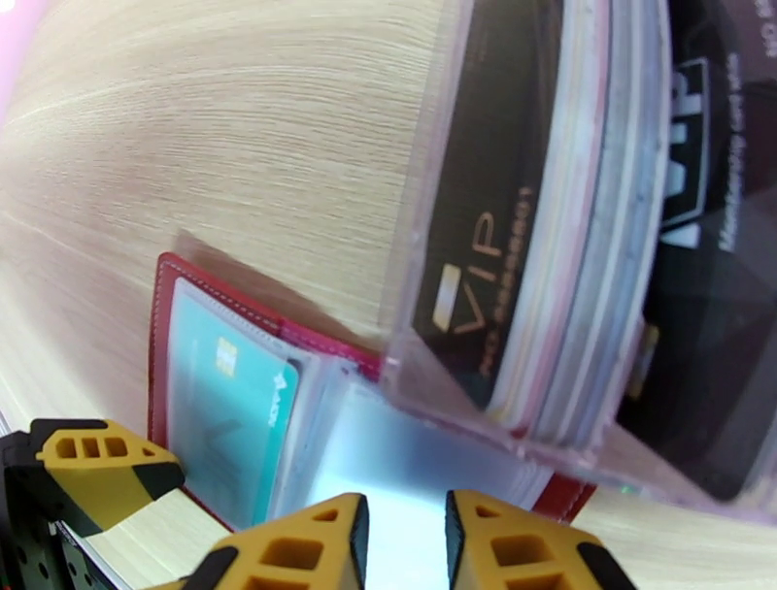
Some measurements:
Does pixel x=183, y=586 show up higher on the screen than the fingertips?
No.
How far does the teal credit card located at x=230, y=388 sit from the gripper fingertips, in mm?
It's 66 millimetres.
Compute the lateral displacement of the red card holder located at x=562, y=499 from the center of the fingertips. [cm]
Best guess: 3.9 centimetres right.
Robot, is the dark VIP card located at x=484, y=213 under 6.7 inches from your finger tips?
yes
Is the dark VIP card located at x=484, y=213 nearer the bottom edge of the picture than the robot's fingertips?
No.
